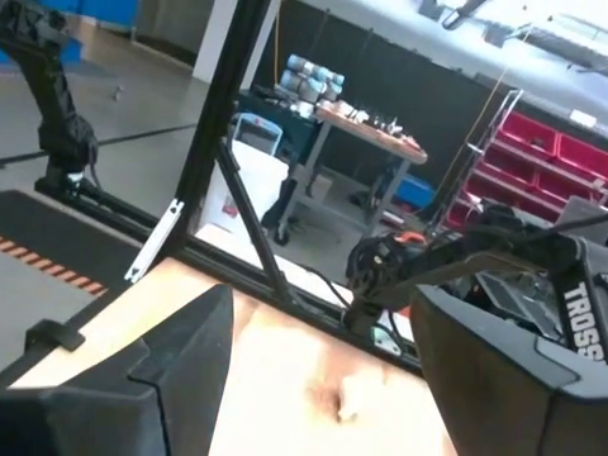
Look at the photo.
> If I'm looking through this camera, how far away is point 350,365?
2.2 ft
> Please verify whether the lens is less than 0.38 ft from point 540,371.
yep
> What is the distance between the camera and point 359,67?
14.7 ft
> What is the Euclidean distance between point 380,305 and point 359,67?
13.9 ft
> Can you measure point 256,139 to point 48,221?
4.4 ft
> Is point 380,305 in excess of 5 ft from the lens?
nope
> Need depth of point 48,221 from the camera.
6.8 ft
